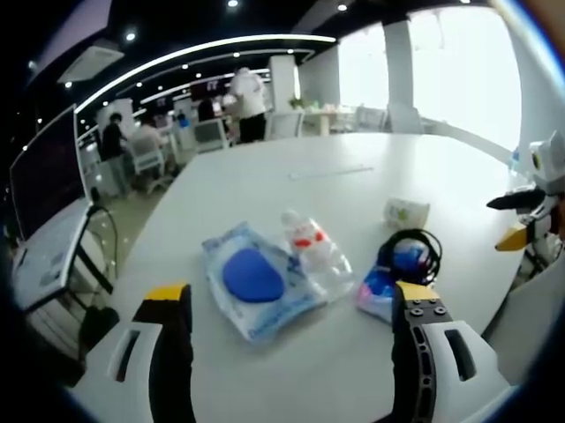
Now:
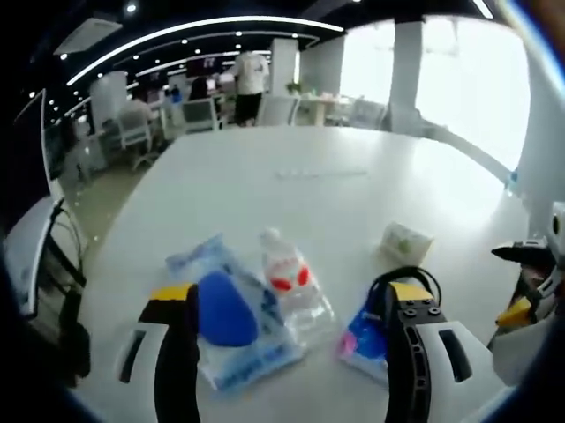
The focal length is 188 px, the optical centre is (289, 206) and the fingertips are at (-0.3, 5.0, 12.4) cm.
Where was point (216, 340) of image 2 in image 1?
[249, 297]
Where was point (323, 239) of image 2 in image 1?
[335, 219]
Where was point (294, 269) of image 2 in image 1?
[311, 232]
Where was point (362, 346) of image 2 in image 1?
[377, 292]
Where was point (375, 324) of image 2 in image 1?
[386, 275]
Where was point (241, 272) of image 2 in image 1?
[268, 246]
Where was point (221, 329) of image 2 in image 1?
[252, 289]
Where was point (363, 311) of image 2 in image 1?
[375, 266]
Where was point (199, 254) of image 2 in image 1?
[230, 236]
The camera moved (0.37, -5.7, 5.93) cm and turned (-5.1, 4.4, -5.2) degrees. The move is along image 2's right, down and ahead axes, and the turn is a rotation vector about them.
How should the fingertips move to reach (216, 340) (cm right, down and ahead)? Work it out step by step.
In image 1: (249, 297)
Lens distortion: too large to triangulate
Depth by eye ≈ 15.6 cm
Right of the camera ≈ -8.0 cm
Down from the camera ≈ 14.8 cm
From the fingertips = (right, down, depth) − fingertips = (-8.0, 14.8, 15.6) − (-0.3, 5.0, 12.4) = (-7.7, 9.8, 3.2) cm
Between the fingers? no
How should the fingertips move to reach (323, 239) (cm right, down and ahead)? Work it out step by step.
In image 1: (335, 219)
Lens distortion: small
Corrected for the turn = (335, 219) rotated by (5.1, -4.4, 5.2) degrees = (319, 206)
Disparity in y = 206 − 239 = -33 px
Pixels from centre = 206 − 206 = 0 px
Depth = (focal length × move down − pixels from centre × move ahead) ÷ disparity = (188 × (-5.7) − 0 × 5.93) ÷ (-33) = (-1071.6 − 0) ÷ (-33) = -1071.6 ÷ (-33) = 32.5 cm
Right of the camera = (x − centre x) × depth ÷ focal length = (323 − 289) × 32.5 ÷ 188 = 5.9 cm
Down from the camera = (y − centre y) × depth ÷ focal length = (239 − 206) × 32.5 ÷ 188 = 5.7 cm
From the fingertips = (right, down, depth) − fingertips = (5.9, 5.7, 32.5) − (-0.3, 5.0, 12.4) = (6.2, 0.7, 20.1) cm
Between the fingers? no
